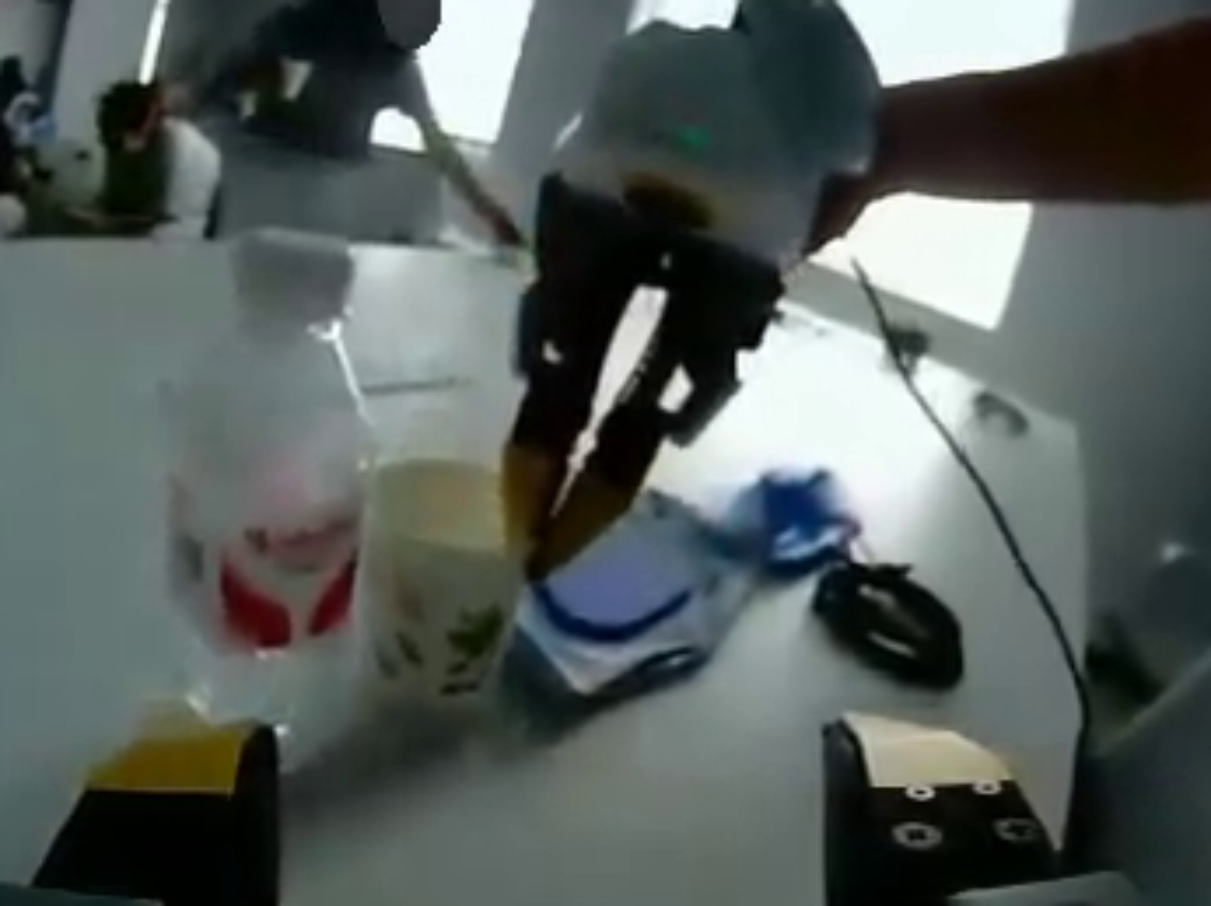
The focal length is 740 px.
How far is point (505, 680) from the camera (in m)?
0.31
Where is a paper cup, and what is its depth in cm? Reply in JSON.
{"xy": [439, 582], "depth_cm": 23.6}
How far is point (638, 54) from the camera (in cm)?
18.1
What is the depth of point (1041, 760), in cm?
30.5
